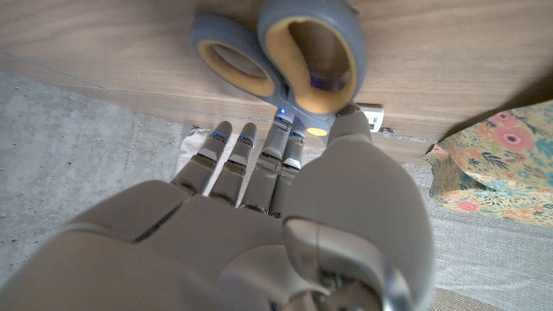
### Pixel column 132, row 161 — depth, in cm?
57.8 cm

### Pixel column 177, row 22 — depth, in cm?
9.3 cm

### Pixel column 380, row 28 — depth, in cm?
7.0 cm

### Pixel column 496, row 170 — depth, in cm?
13.8 cm

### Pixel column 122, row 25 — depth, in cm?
10.7 cm

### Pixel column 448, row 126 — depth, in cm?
15.7 cm

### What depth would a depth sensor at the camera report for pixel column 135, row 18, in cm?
9.8 cm

